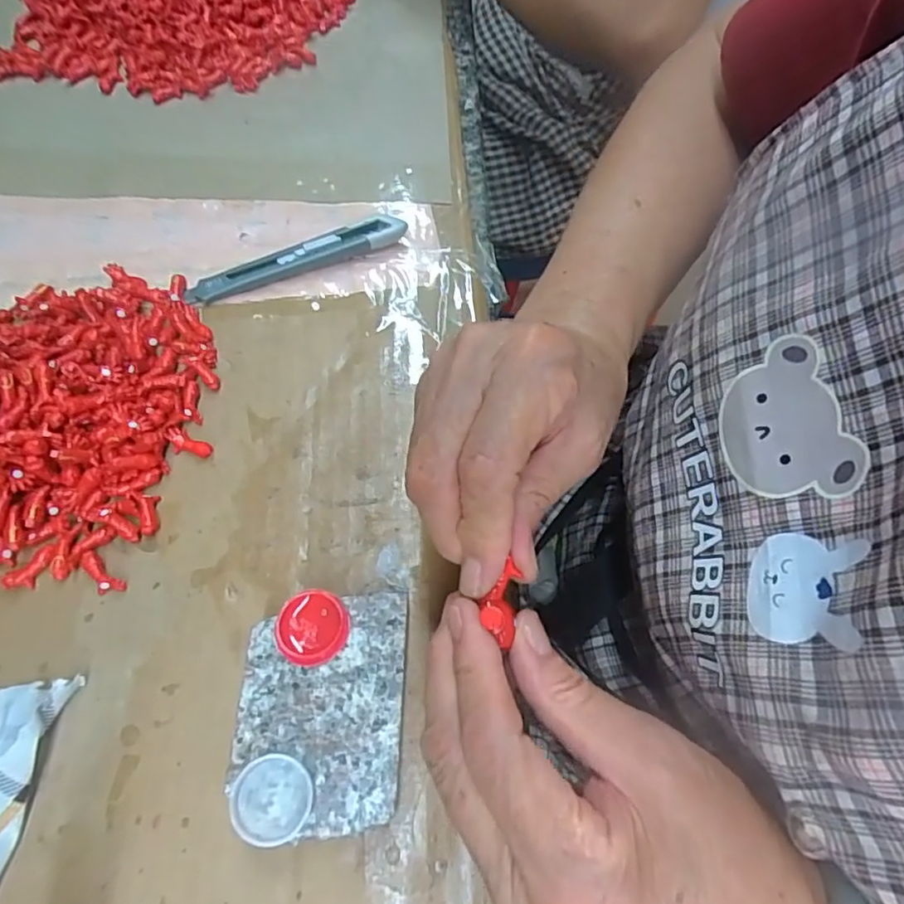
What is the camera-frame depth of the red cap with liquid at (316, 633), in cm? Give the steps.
Opposite edges: (312, 589), (312, 667)
True span across the line of sight: about 3.0 cm
Span in pixels = 667 - 589 = 78 px
Focal length: about 590 px
Distance = focal length * true span / span in pixels = 590 * 3.0 / 78 = 22.7 cm
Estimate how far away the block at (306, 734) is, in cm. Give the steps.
Opposite edges: (346, 596), (331, 838)
True span across the line of sight: about 9.3 cm
Span in pixels = sqrt((346 - 331)^2 + (838 - 596)^2) = 242 px
Distance = focal length * true span / span in pixels = 590 * 9.3 / 242 = 22.7 cm
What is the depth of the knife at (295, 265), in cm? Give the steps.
Opposite edges: (185, 295), (407, 224)
True span across the line of sight: about 13.0 cm
Span in pixels = sqrt((407 - 185)^2 + (295 - 224)^2) = 233 px
Distance = focal length * true span / span in pixels = 590 * 13.0 / 233 = 32.9 cm
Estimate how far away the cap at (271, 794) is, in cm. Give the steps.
Opposite edges: (272, 753), (272, 848)
True span across the line of sight: about 3.3 cm
Span in pixels = 848 - 753 = 95 px
Distance = focal length * true span / span in pixels = 590 * 3.3 / 95 = 20.5 cm
